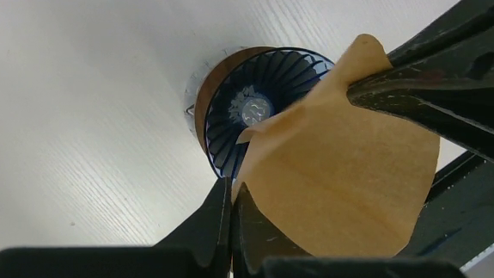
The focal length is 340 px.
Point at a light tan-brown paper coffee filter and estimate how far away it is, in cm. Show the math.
Pixel: (339, 174)
Edge pixels: (294, 104), (407, 242)
Apparent size = √((407 - 294)² + (242 - 104)²) = 178 px
Actual size ≈ 8.8 cm
Distance from the camera = focal length · actual size / apparent size = 340 · 8.8 / 178 = 16.8 cm
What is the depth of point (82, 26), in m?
0.30
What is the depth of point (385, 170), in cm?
16.5
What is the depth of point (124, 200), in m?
0.35
